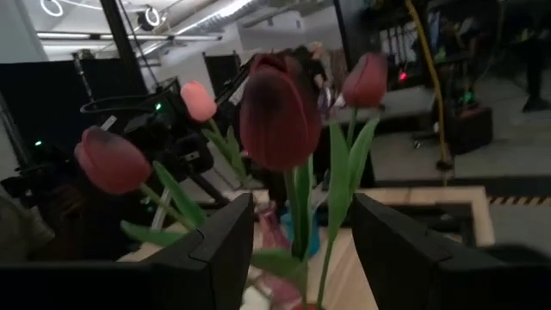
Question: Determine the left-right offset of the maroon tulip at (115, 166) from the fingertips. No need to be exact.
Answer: left 11 cm

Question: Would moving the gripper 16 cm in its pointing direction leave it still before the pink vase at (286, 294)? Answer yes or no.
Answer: yes

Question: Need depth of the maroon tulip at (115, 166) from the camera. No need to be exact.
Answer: 16 cm

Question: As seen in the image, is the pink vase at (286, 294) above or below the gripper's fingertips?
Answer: below

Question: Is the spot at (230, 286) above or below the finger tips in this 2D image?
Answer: below

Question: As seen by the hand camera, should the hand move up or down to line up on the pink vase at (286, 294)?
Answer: down

